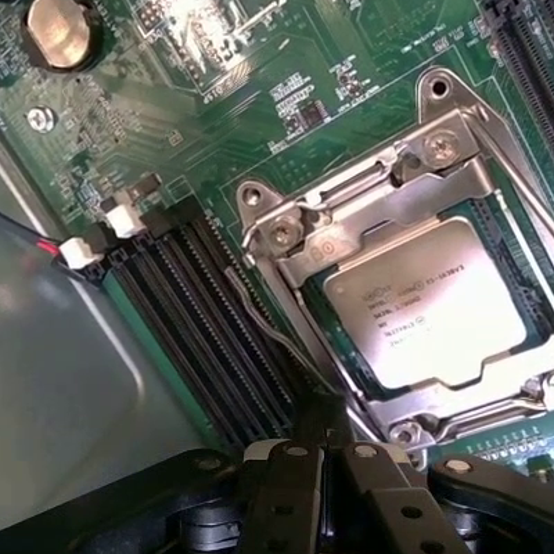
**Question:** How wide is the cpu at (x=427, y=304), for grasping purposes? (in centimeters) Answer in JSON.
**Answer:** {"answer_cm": 4.3}

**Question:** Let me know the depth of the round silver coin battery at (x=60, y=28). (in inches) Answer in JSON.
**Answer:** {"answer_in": 5.9}

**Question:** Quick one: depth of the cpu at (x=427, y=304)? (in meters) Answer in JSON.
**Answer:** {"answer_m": 0.143}

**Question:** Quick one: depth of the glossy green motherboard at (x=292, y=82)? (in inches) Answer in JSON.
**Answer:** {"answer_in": 5.6}

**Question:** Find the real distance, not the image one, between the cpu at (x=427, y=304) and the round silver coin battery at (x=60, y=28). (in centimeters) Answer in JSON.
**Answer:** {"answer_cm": 12.5}

